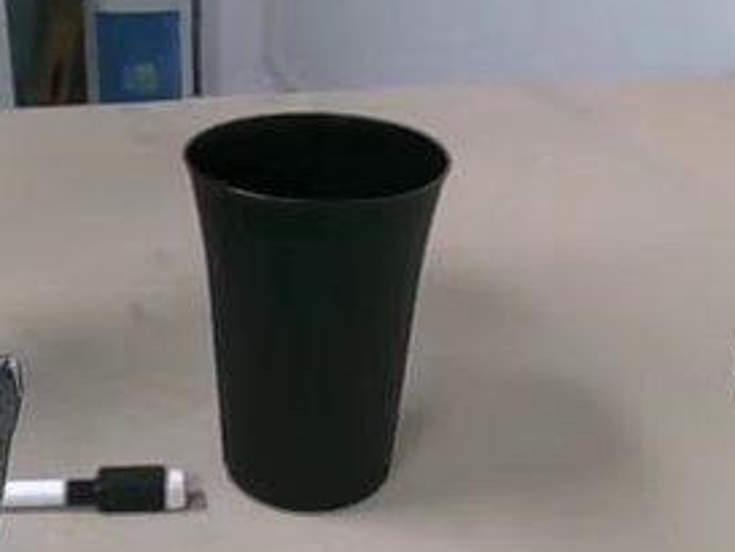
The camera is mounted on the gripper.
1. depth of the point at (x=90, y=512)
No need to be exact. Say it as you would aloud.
three hundred forty-three millimetres
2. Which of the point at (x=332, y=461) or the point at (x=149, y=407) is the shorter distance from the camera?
the point at (x=332, y=461)
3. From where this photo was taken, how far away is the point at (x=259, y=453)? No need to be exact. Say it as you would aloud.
three hundred forty-eight millimetres
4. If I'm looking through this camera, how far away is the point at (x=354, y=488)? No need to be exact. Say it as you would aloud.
three hundred fifty-six millimetres
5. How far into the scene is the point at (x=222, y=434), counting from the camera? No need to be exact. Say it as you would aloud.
three hundred sixty-five millimetres
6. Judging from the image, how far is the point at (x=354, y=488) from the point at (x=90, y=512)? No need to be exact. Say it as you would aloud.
eighty-nine millimetres
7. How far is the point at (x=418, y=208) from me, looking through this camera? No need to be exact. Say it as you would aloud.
three hundred eighteen millimetres
